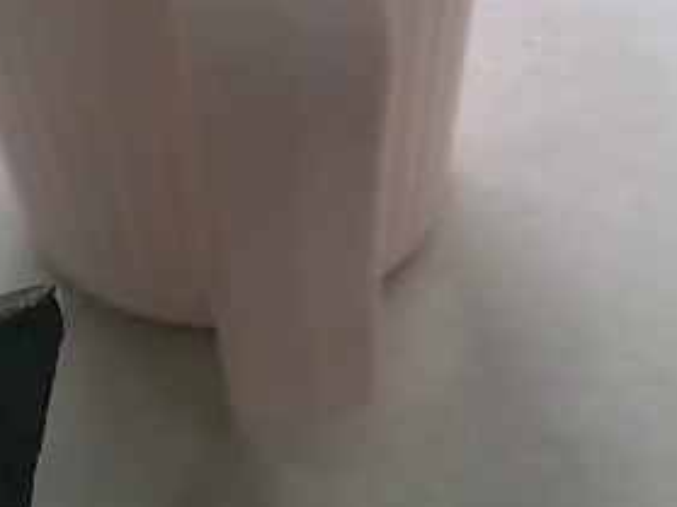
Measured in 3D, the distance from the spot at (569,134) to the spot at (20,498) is 12.1 cm.
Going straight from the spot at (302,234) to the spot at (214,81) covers 2.1 cm.
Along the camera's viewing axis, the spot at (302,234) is 10.0 cm out.
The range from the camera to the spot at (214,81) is 8.5 cm.
